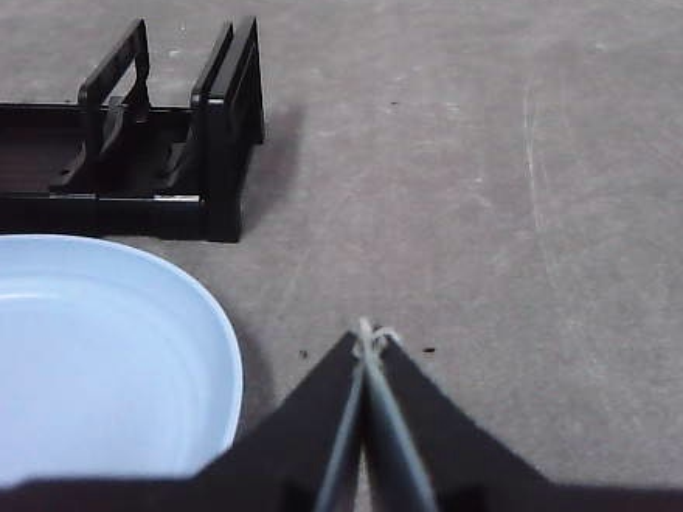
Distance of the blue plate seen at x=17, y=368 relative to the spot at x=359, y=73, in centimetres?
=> 34.0 centimetres
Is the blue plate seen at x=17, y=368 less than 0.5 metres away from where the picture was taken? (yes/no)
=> yes
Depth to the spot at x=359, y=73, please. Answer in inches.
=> 21.1 inches
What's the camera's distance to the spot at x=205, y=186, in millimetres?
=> 345 millimetres
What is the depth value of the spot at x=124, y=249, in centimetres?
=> 31.2 centimetres
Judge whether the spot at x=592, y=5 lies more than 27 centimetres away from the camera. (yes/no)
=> yes
